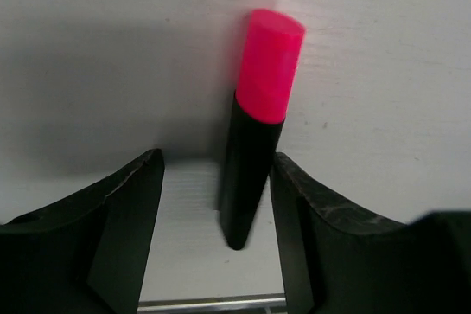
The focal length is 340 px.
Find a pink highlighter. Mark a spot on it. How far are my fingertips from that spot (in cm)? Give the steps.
Where the fingertips would meet: pixel (214, 158), depth ≈ 14.9 cm
Pink highlighter: pixel (276, 35), depth ≈ 10.5 cm
Forward = object depth − fingertip depth = 10.5 − 14.9 = -4.4 cm
Right of the fingertips ≈ 2.1 cm
Down from the fingertips ≈ -4.3 cm
Straight-line distance = √(forward² + right² + down²) = √((-4.4)² + 2.1² + (-4.3)²) = 6.5 cm
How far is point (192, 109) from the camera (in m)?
0.140
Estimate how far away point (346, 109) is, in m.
0.151
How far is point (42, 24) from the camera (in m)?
0.114
